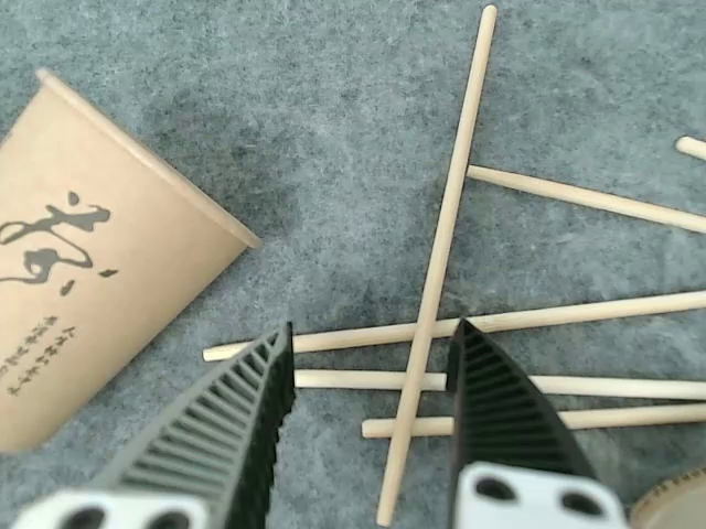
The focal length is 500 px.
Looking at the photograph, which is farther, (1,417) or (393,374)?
(393,374)

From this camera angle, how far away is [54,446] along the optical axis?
0.549ft

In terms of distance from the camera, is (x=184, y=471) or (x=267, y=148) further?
(x=267, y=148)

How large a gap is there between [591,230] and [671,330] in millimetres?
43

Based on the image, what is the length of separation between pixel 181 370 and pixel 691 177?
0.198 metres

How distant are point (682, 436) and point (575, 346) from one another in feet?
0.145

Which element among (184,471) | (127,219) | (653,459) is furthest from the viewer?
(653,459)

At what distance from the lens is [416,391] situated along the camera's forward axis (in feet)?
0.542

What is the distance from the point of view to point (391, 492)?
0.159 meters

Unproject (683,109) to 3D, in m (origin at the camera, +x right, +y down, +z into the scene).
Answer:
(0.127, -0.061, 0.192)

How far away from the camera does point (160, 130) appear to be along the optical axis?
191 millimetres

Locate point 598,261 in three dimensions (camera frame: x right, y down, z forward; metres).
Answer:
(0.088, -0.002, 0.179)

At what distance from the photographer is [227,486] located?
0.077 m

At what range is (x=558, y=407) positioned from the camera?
0.551 feet

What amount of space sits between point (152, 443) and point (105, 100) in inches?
6.19

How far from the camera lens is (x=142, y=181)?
0.117 metres

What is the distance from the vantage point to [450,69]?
0.642 ft

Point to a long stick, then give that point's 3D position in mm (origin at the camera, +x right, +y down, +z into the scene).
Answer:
[441, 254], at (31, -5, 175)
